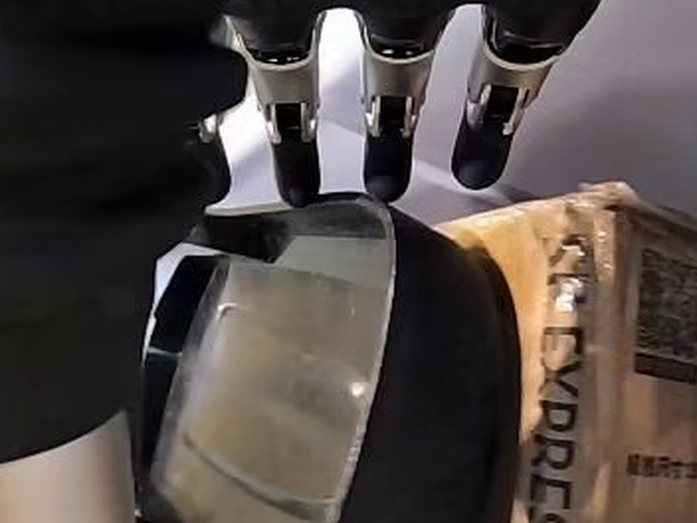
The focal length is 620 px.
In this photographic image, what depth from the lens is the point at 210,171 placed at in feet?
0.221

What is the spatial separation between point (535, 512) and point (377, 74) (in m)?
0.099

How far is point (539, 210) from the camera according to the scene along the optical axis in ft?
0.471

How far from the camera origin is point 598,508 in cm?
11.8

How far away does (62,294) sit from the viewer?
0.188 feet

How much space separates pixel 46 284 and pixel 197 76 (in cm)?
2.3

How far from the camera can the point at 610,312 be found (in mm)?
128

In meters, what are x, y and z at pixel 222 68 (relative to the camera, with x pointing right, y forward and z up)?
(-0.012, 0.061, 0.019)

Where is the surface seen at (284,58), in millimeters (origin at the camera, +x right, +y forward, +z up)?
(-14, 135, 43)

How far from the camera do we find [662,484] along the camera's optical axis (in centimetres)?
12.6

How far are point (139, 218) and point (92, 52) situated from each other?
0.051ft

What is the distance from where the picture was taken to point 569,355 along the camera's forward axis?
4.96 inches

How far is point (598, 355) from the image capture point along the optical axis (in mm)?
125

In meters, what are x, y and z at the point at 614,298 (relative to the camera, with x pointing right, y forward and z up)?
(0.055, 0.129, -0.008)

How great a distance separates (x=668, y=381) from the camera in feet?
0.429

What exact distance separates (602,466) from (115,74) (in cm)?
11.2
